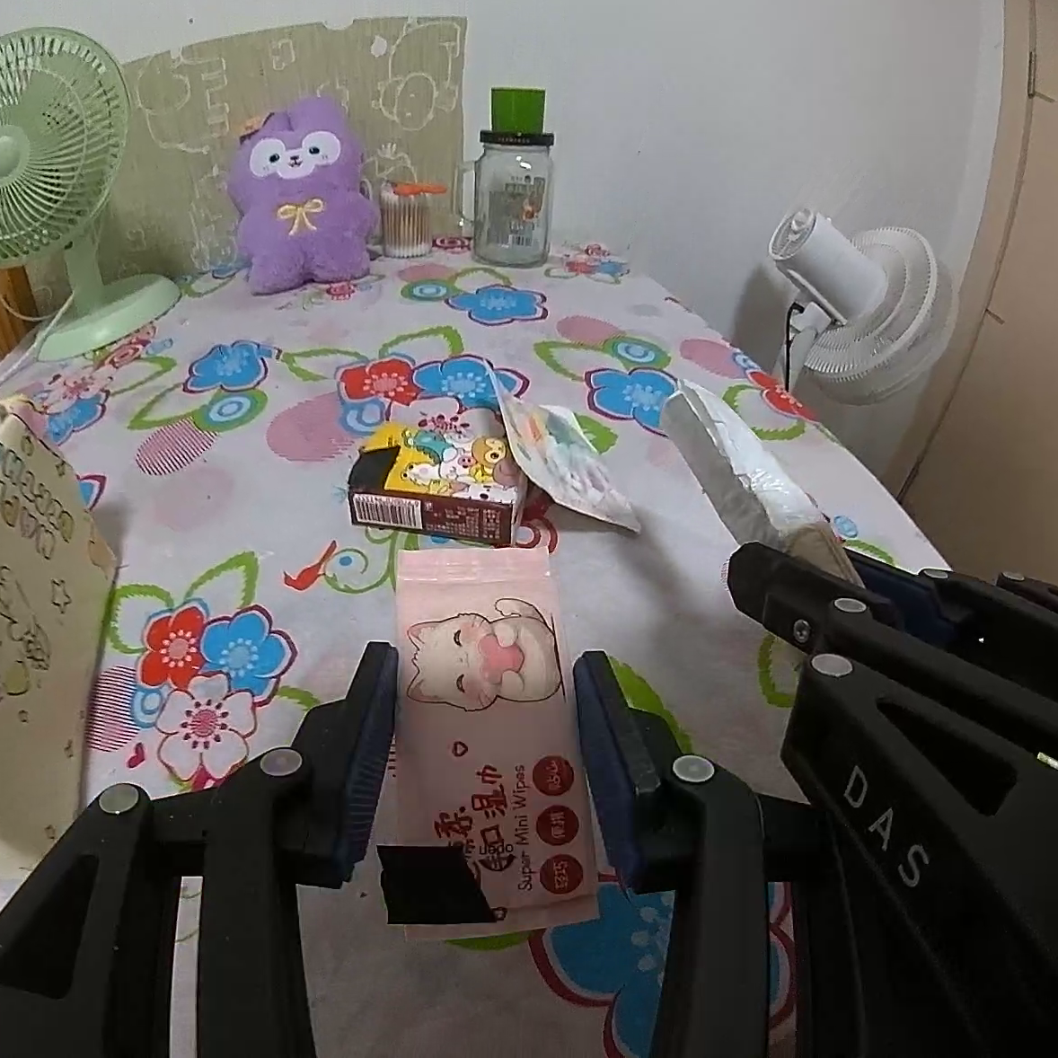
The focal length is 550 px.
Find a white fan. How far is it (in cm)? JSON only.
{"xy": [862, 304], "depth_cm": 56.8}
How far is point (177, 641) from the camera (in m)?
0.20
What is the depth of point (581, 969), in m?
0.12
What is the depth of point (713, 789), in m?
0.07
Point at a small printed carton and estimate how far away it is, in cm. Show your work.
Location: (440, 484)
Edges: (354, 463), (520, 489)
Size in the image = √((520 - 354)² + (489 - 463)²) = 168 px
Real size ≈ 7.5 cm
Depth = focal length · real size / size in the image = 550 · 7.5 / 168 = 24.6 cm
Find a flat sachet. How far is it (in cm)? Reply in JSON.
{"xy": [566, 457], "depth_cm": 24.2}
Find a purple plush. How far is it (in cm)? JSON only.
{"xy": [301, 197], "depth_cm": 43.0}
